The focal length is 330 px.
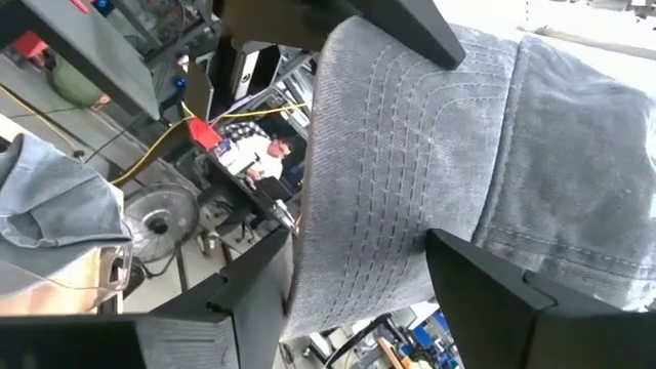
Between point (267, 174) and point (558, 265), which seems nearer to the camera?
point (558, 265)

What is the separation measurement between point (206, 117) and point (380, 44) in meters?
0.12

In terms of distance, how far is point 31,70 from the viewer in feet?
8.63

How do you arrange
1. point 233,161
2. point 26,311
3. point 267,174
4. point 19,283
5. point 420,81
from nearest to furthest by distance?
point 420,81 → point 19,283 → point 26,311 → point 233,161 → point 267,174

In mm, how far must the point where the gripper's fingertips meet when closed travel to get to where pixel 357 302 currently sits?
21

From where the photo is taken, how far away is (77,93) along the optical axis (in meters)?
2.81

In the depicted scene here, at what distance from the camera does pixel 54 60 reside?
276.9cm

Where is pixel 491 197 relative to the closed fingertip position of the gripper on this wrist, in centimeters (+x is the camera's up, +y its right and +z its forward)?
(1.5, 4.5, 0.8)

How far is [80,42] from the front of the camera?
89.5cm

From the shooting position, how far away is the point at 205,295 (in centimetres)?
6.3

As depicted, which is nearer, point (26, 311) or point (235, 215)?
point (26, 311)

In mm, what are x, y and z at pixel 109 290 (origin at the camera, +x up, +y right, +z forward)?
(-143, -310, 451)

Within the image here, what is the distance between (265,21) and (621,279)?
159 millimetres

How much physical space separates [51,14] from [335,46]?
1127 millimetres

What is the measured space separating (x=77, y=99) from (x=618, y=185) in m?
3.66

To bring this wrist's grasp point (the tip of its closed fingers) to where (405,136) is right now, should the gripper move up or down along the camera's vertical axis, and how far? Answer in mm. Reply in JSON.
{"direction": "up", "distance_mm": 34}

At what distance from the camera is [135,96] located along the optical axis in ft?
3.32

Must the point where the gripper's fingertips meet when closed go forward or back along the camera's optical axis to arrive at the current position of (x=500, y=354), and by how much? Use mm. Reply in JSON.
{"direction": "back", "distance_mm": 40}

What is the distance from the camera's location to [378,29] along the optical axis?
0.10 m

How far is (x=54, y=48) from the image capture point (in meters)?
0.85

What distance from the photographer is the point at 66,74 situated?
2.73m

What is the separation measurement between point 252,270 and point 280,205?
11.000ft

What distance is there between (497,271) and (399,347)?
11.488 feet

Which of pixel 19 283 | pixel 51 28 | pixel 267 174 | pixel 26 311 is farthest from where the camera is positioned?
pixel 267 174

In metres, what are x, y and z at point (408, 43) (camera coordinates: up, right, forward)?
(0.045, 0.023, 0.104)

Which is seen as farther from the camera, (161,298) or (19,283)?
(161,298)

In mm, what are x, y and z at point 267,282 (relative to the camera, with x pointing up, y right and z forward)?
(-22, -16, 77)
